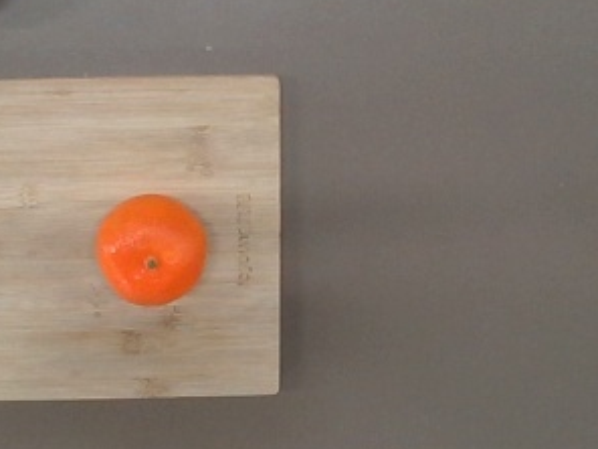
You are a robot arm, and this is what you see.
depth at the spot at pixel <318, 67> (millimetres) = 561
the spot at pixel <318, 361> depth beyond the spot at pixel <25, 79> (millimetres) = 92
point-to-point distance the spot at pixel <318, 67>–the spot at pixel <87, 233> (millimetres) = 203
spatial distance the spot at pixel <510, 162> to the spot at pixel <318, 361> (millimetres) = 205
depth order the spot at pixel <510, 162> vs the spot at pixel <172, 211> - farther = spot at pixel <510, 162>
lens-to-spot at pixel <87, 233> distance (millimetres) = 551
